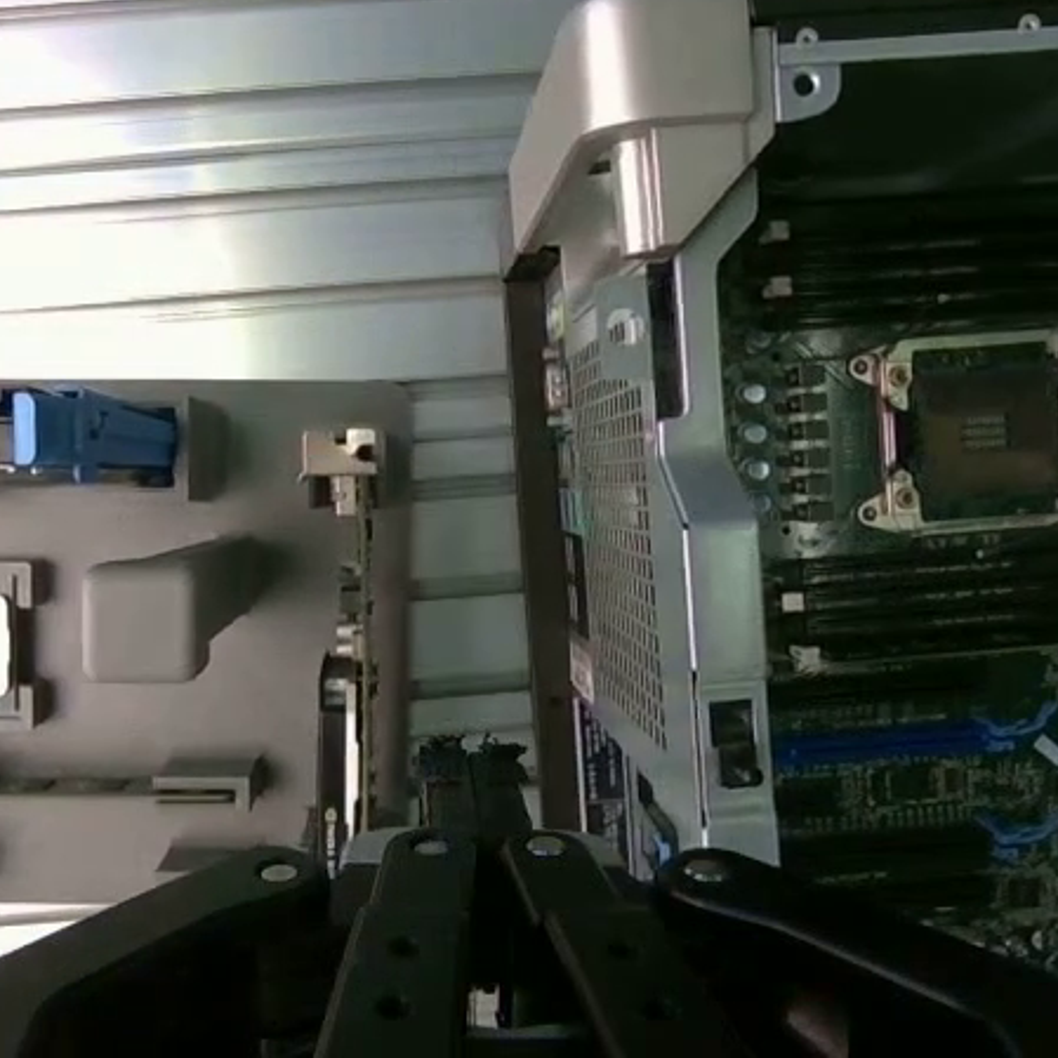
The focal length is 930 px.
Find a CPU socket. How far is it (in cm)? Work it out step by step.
Location: (988, 415)
Edge pixels: (972, 337), (983, 525)
Apparent span = sqrt((983 - 972)^2 + (525 - 337)^2) = 188 px
Physical span: about 7.2 cm
Distance from the camera = focal length * physical span / apparent span = 930 * 7.2 / 188 = 35.6 cm
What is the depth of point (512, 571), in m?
0.373
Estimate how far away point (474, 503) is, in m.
0.373
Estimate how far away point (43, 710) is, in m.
0.365
